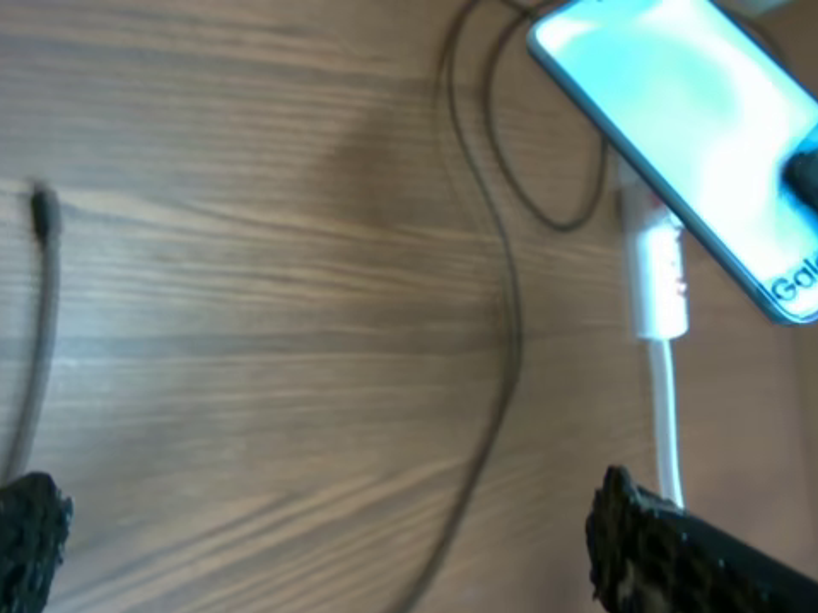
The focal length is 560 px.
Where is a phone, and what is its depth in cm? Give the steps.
Position in the image: (701, 110)
Opposite edges: (657, 193), (787, 74)
Size in pixels = √((787 − 657)² + (193 − 74)²) = 176 px
True size ≈ 7.3 cm
Distance from the camera = focal length × true size / size in pixels = 560 × 7.3 / 176 = 23.2 cm
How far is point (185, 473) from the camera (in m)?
0.287
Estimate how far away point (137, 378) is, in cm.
27.7
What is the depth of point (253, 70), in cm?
32.8
